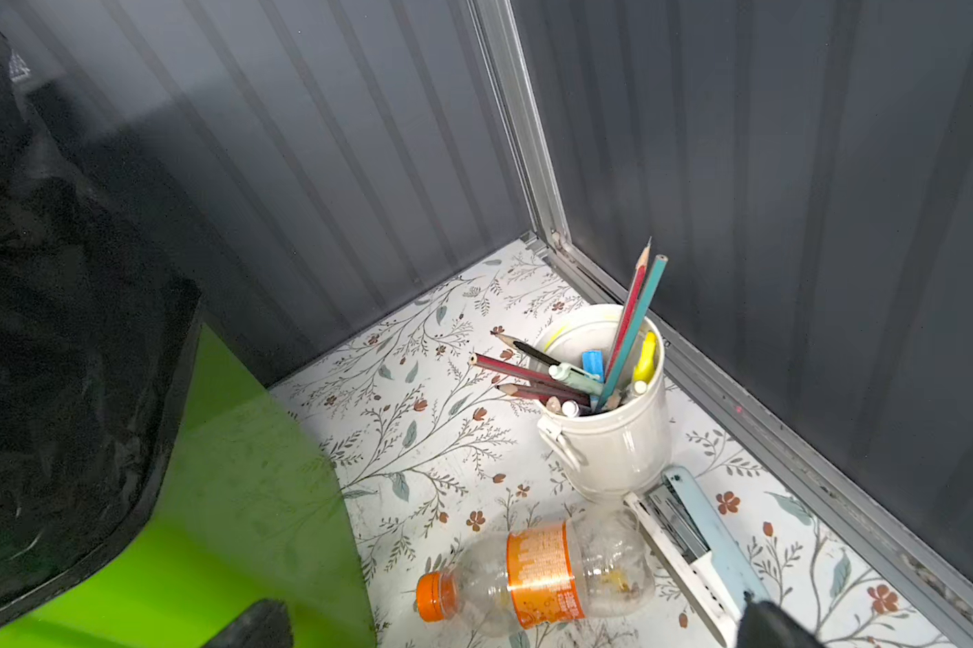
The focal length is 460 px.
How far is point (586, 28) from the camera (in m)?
0.371
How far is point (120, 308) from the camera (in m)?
0.229
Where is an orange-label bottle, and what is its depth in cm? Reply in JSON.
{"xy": [541, 579], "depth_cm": 28.6}
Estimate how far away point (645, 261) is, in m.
0.300
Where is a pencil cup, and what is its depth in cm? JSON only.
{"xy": [614, 447], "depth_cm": 30.4}
